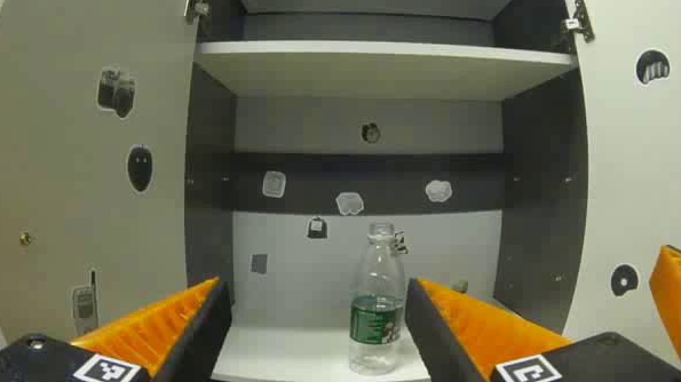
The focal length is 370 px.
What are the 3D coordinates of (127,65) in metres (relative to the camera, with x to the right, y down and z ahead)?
(-0.156, -0.097, 0.219)

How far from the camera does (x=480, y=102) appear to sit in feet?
1.974

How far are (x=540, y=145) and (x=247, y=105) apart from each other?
0.477 meters

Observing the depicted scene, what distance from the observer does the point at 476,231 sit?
625 millimetres

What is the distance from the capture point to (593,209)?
0.353 m

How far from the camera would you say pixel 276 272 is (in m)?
0.625

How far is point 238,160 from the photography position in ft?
1.964

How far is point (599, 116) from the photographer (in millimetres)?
332

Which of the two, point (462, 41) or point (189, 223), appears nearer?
point (189, 223)

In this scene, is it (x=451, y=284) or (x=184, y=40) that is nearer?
(x=184, y=40)

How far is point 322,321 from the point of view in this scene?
57.7 centimetres

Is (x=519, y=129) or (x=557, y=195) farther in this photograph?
(x=519, y=129)

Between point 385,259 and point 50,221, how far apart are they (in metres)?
0.320

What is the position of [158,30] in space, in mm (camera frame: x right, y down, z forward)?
(-156, -149, 254)

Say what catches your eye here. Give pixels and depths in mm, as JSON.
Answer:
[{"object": "bottom shelf", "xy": [298, 359], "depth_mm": 442}, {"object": "bottle", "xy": [379, 299], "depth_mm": 383}, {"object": "cabinet", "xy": [379, 70], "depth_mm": 435}]

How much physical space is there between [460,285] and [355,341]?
0.305 m

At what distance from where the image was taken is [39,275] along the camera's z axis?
14.3cm

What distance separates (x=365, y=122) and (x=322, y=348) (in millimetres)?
409
